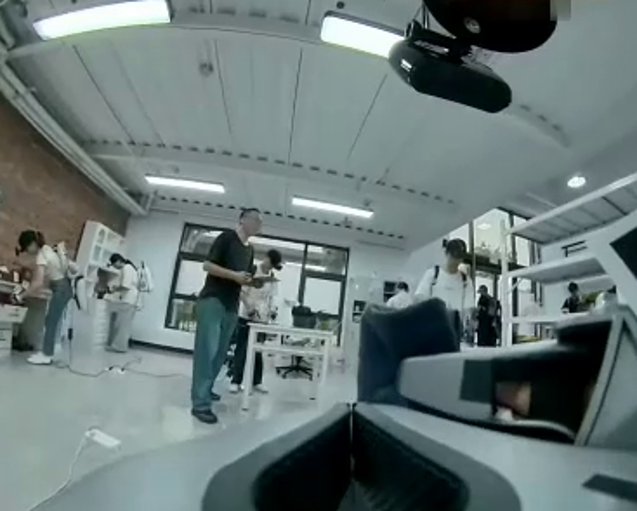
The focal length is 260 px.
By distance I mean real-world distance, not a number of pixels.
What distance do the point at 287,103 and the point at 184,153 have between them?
1788 millimetres

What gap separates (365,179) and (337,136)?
3.134ft

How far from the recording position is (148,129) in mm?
2993

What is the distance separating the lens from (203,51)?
1922mm

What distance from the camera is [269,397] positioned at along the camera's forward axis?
8.574 ft

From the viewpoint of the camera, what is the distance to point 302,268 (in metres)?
5.228

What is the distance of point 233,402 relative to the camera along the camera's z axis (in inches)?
89.98

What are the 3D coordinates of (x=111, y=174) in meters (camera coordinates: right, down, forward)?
(-3.712, -1.480, 4.040)

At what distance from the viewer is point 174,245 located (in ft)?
15.619

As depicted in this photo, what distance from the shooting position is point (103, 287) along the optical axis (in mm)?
3886

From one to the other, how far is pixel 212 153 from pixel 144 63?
4.996 ft

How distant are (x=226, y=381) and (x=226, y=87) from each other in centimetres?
327.8

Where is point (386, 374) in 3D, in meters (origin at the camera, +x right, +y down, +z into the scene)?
(0.042, 0.075, 0.150)

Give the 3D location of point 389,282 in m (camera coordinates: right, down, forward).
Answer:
(1.407, 0.530, 5.015)

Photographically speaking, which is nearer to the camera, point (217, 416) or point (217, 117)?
point (217, 416)

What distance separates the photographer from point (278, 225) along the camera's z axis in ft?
17.413

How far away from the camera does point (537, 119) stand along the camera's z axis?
74.05 inches

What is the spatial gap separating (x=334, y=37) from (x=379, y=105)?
3.487 ft

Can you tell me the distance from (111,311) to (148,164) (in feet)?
7.860

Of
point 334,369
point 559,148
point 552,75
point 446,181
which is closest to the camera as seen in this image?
point 552,75

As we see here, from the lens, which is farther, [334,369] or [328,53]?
[334,369]

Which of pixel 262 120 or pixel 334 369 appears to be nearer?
pixel 262 120

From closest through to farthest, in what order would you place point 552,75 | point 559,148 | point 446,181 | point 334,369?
point 552,75 < point 559,148 < point 446,181 < point 334,369
